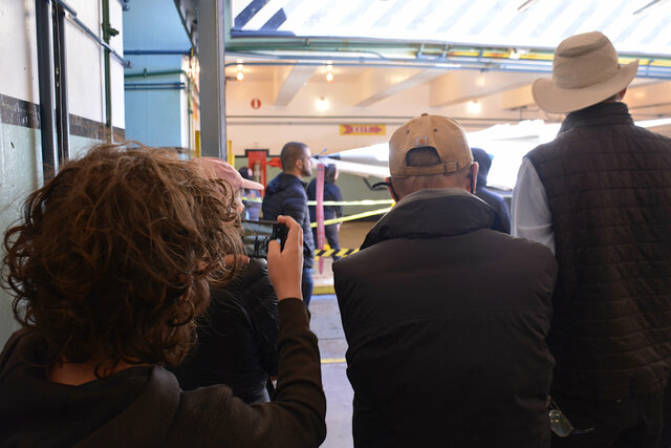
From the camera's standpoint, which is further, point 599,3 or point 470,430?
point 599,3

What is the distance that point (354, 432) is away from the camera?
1349 mm

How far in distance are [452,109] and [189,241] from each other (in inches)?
715

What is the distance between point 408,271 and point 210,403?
0.66m

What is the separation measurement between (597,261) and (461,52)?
4086mm

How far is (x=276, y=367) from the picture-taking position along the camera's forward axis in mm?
1547

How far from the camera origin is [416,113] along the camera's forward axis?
1797cm

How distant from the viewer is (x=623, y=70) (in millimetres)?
1791

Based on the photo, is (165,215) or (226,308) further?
(226,308)

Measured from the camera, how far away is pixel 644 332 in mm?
1576

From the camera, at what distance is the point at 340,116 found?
17578 millimetres

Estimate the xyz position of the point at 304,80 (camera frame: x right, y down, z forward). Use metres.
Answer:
(-0.80, -3.73, 12.38)

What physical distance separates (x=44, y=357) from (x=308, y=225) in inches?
133

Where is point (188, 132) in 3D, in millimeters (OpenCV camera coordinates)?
(-2417, -1497, 7812)

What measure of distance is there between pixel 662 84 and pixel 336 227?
13.0 meters

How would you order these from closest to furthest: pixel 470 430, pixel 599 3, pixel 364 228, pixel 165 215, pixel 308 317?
pixel 165 215, pixel 308 317, pixel 470 430, pixel 599 3, pixel 364 228

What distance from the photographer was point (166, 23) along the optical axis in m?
5.38

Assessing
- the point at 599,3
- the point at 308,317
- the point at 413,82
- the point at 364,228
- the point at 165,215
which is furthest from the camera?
the point at 364,228

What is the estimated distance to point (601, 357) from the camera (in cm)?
155

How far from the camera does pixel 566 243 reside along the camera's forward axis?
1633 mm

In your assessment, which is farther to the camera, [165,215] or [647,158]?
[647,158]

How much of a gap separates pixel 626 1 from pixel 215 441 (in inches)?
233

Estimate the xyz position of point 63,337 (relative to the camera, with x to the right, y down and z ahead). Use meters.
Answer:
(-0.44, 0.18, 0.76)
